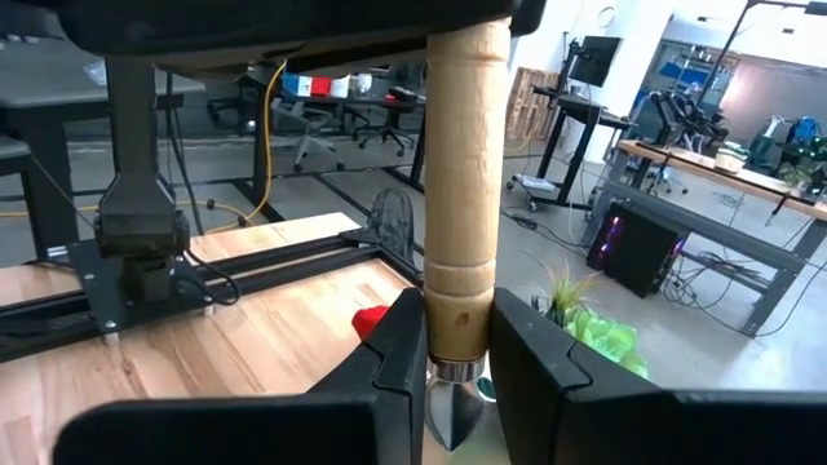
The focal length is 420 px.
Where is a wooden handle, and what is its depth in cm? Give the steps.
Position in the image: (469, 51)
Edge pixels: (425, 188), (499, 190)
Size in the image = sqrt((499 - 425)^2 + (190 - 188)^2) = 74 px
True size ≈ 1.6 cm
Depth = focal length * true size / size in the image = 420 * 1.6 / 74 = 9.1 cm
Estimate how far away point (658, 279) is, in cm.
285.6
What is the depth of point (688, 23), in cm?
435.5
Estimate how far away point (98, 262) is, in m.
0.561
